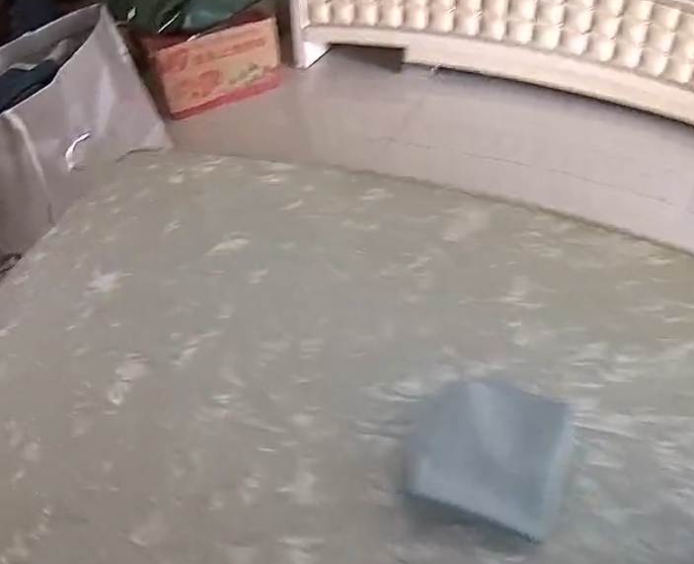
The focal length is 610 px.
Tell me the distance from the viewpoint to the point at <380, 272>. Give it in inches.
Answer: 16.0 inches
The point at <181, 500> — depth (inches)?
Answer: 11.7 inches
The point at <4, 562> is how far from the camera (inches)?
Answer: 10.9 inches
